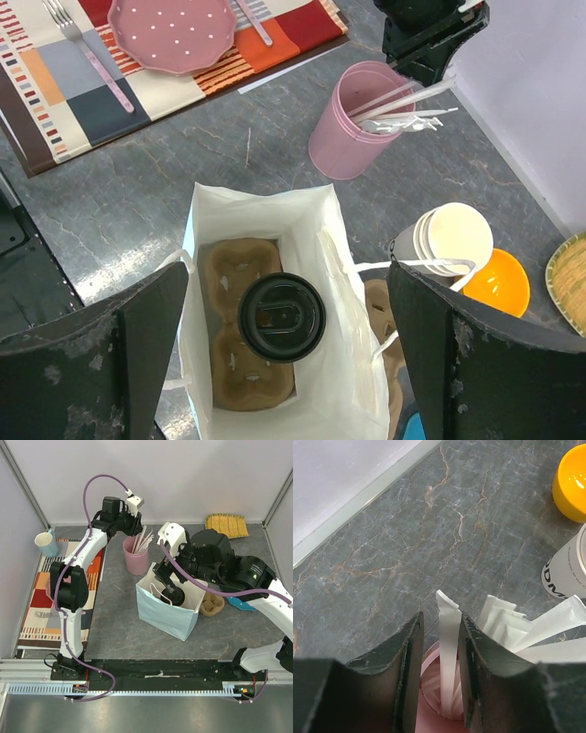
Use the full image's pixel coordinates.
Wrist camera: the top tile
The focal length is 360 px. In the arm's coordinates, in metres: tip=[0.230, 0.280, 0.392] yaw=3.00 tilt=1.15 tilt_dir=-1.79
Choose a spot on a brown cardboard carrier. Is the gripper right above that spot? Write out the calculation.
Brown cardboard carrier: pixel (229, 276)
Spot straight below the gripper: (250, 300)
Gap right in the picture ≈ -0.020 m
Gap up in the picture ≈ 0.042 m
Picture right, in the arm's axes = (cos(yaw), sin(yaw)) = (cos(3.00), sin(3.00)) = (-0.990, 0.141)
Picture up, in the arm's axes = (-sin(yaw), cos(yaw)) = (-0.141, -0.990)
Move = gap right × picture right + gap up × picture up = -0.020 × (-0.990, 0.141) + 0.042 × (-0.141, -0.990) = (0.014, -0.044) m
New position = tip + move = (0.230, 0.280) + (0.014, -0.044) = (0.244, 0.236) m
Distance to move = √(0.014² + (-0.044)²) = 0.046 m
Lined up (within 0.02 m)? 0.046 ≥ 0.02, so no
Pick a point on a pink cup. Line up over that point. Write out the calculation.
Pink cup: pixel (343, 138)
Spot straight below the gripper: (250, 300)
Gap right in the picture ≈ 0.116 m
Gap up in the picture ≈ 0.206 m
Picture right, in the arm's axes = (cos(yaw), sin(yaw)) = (cos(3.00), sin(3.00)) = (-0.990, 0.141)
Picture up, in the arm's axes = (-sin(yaw), cos(yaw)) = (-0.141, -0.990)
Move = gap right × picture right + gap up × picture up = 0.116 × (-0.990, 0.141) + 0.206 × (-0.141, -0.990) = (-0.144, -0.188) m
New position = tip + move = (0.230, 0.280) + (-0.144, -0.188) = (0.086, 0.092) m
Distance to move = √((-0.144)² + (-0.188)²) = 0.237 m
Lined up already (within 0.02 m)? 0.237 ≥ 0.02, so no
